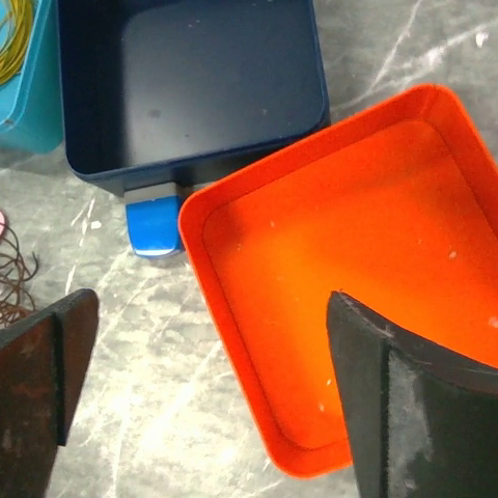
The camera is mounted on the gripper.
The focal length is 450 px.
(1) The orange tray at column 374, row 213 would vanish from the frame earliest under a pan in which direction, right or left? Return JSON.
Solution: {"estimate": "left"}
(2) Which half of a non-mirrored copy of this photo contains the part of the orange tray at column 374, row 213, right or left? Return JSON.
Solution: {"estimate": "right"}
